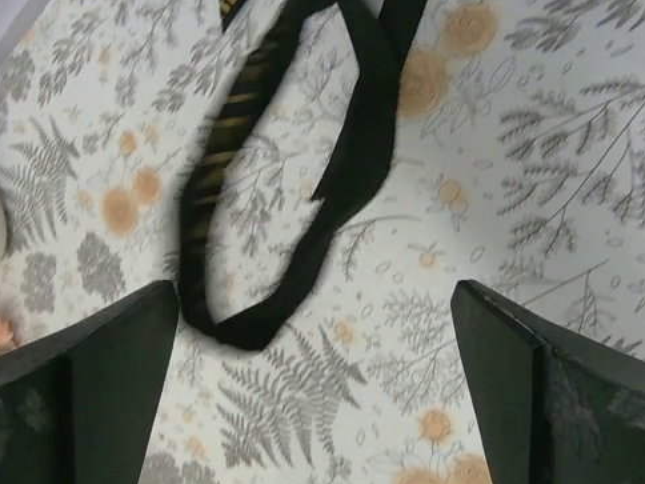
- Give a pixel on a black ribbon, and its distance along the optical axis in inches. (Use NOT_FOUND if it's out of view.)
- (352,156), 12.6 inches
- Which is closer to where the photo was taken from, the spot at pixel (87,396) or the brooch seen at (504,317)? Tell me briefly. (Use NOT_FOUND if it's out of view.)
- NOT_FOUND
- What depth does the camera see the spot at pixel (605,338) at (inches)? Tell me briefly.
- Roughly 10.8 inches from the viewpoint.
